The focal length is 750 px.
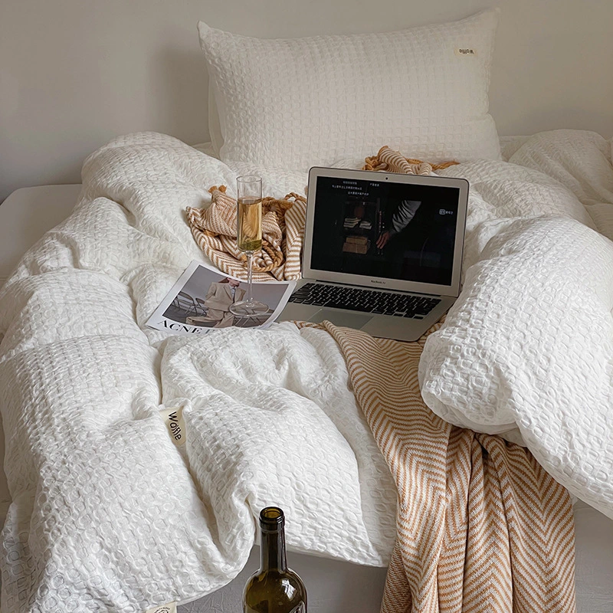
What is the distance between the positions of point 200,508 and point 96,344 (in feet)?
1.06

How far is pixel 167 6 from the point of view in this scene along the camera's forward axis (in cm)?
218

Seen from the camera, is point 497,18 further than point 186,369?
Yes

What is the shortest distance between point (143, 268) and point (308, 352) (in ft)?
1.50

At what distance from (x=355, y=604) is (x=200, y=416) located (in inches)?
12.9

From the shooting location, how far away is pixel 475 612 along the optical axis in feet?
2.87

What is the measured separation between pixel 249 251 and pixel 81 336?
1.26 ft

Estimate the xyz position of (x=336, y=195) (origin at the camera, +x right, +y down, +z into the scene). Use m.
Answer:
(0.06, -0.22, 1.50)

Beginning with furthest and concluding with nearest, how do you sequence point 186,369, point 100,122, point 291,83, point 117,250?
point 100,122 > point 291,83 > point 117,250 > point 186,369

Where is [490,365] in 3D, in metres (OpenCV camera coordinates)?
(0.21, 0.07, 0.87)

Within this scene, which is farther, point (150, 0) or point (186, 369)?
point (150, 0)

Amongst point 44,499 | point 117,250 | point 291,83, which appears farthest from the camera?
point 291,83

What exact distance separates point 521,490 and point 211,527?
376mm

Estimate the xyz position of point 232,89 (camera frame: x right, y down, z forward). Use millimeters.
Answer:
(-190, -558, 1937)

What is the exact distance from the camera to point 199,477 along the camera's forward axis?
0.86 m

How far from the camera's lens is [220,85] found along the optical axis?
196cm

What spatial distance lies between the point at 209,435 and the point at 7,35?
5.86 feet

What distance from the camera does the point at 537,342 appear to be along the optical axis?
0.88 m

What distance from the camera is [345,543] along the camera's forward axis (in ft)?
2.87

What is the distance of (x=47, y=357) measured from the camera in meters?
1.01

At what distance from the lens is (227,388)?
40.1 inches

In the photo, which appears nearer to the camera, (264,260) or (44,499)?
(44,499)

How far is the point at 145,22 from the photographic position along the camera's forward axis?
7.20ft
